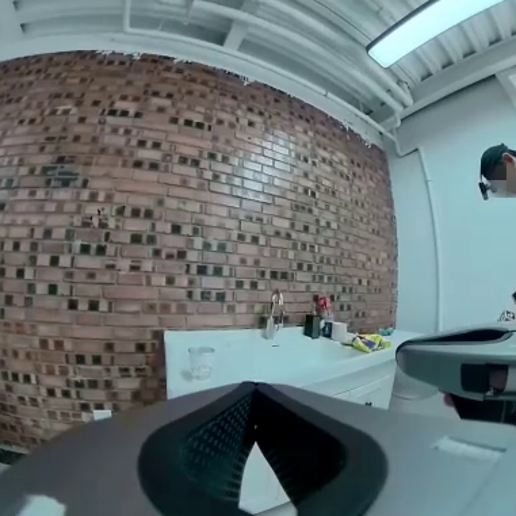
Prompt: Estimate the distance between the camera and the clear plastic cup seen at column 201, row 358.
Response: Roughly 52.1 cm

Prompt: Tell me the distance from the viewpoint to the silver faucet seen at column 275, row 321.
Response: Roughly 107.4 cm

